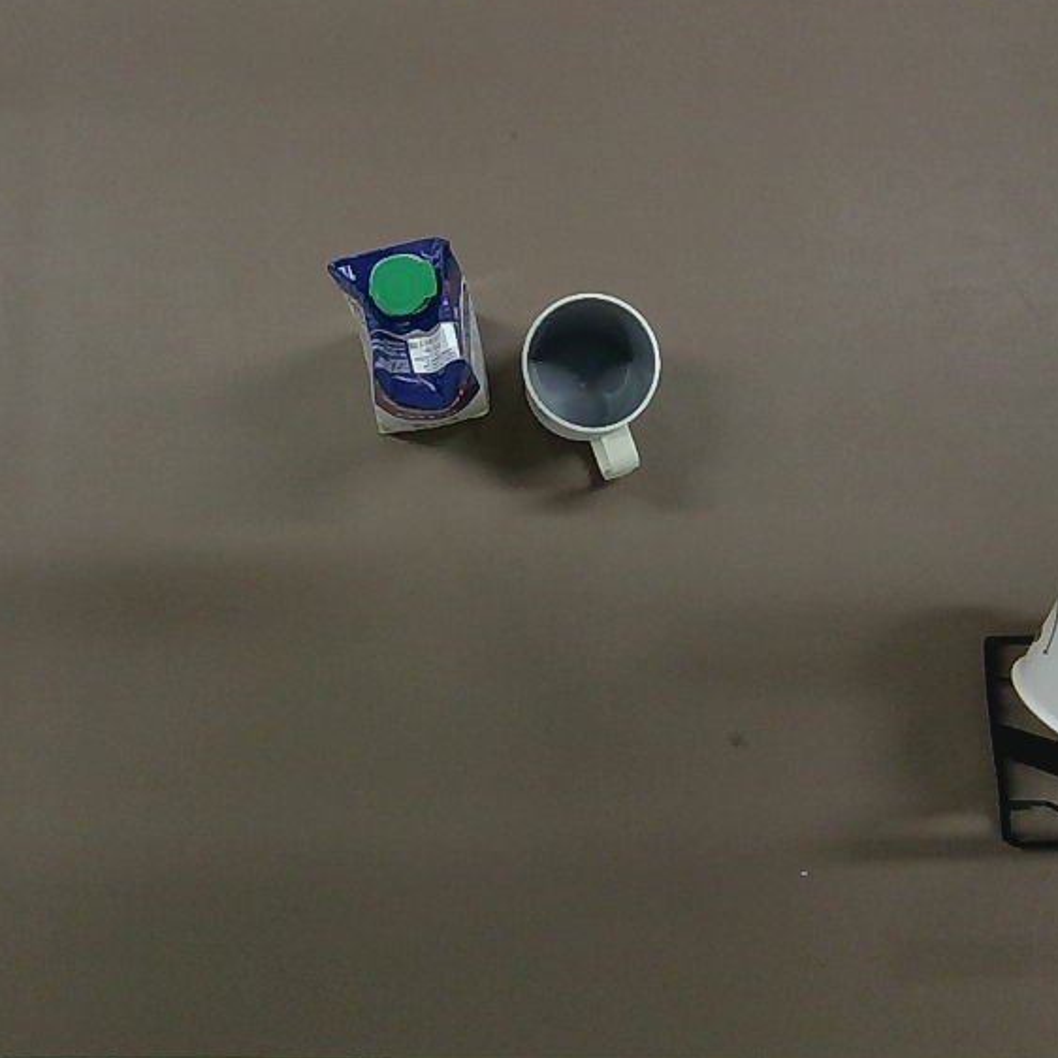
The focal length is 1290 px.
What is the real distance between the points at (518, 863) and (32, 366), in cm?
45.7
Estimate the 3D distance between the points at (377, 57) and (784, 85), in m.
0.279
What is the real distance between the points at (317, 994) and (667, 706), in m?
0.287
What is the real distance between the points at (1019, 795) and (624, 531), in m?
0.300
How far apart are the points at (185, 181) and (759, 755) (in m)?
0.540
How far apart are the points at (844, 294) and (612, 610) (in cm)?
26.2
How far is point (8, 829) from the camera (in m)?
0.825
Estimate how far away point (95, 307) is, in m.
0.869
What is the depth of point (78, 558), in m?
0.848
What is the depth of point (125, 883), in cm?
82.3
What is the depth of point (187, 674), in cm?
84.2
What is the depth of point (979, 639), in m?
0.841
